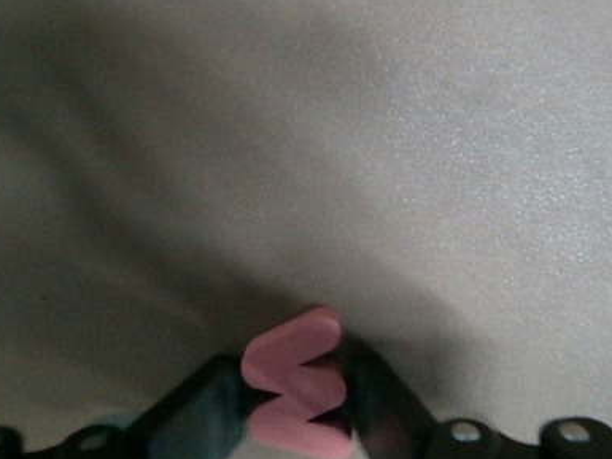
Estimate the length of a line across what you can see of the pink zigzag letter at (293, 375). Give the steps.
True size ≈ 3.2 cm
Edges: (288, 321), (302, 454)
Apparent size = √((302 − 288)² + (454 − 321)²) = 134 px
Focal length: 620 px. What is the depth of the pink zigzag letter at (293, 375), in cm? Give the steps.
Depth = focal length × true size / apparent size = 620 × 3.2 / 134 = 14.8 cm
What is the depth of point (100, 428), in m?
0.115
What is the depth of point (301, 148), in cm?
14.5
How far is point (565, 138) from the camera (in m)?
0.147
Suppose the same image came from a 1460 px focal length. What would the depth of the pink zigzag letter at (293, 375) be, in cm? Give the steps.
Depth = focal length × true size / apparent size = 1460 × 3.2 / 134 = 34.9 cm
